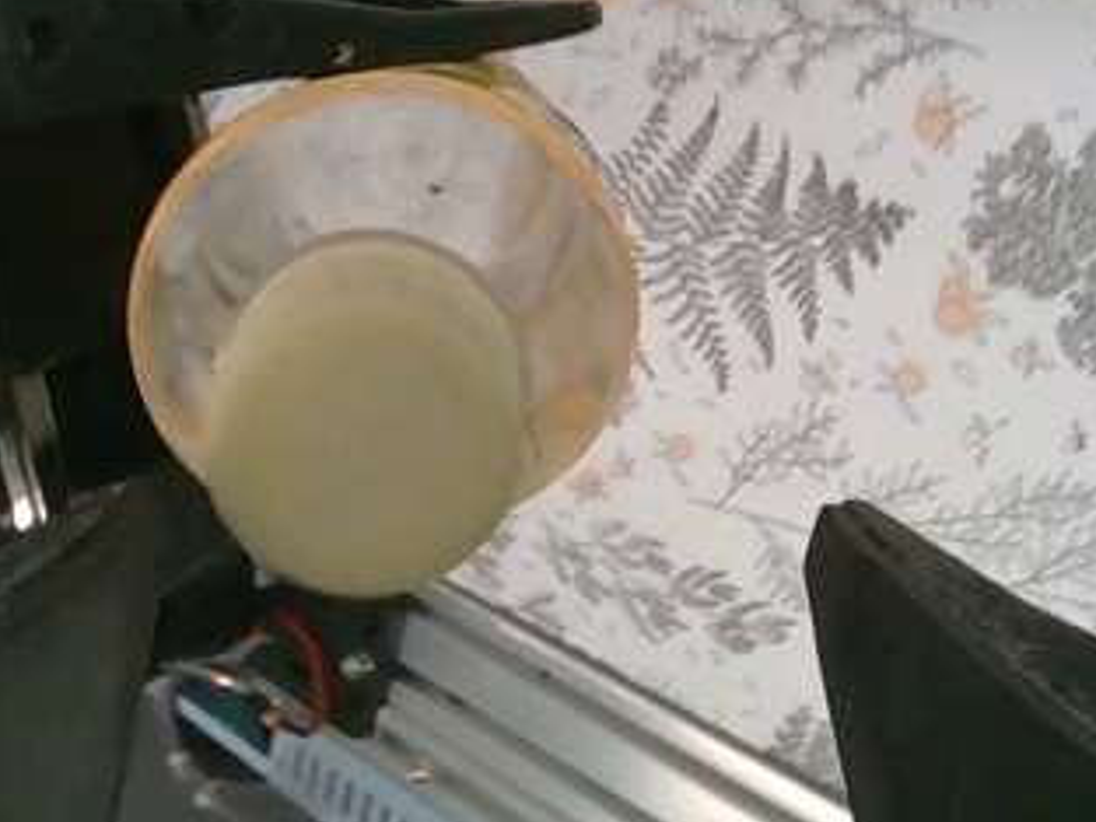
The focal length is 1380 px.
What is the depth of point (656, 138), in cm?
49.3
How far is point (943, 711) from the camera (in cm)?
10.3
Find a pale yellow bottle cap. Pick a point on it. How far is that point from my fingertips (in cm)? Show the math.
Where the fingertips would meet: pixel (480, 518), depth ≈ 14.9 cm
Pale yellow bottle cap: pixel (362, 424), depth ≈ 12.4 cm
Forward = object depth − fingertip depth = 12.4 − 14.9 = -2.5 cm
Right of the fingertips ≈ -1.0 cm
Down from the fingertips ≈ -1.2 cm
Distance = √(forward² + right² + down²) = √((-2.5)² + (-1.0)² + (-1.2)²) = 2.9 cm
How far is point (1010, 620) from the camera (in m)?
0.10
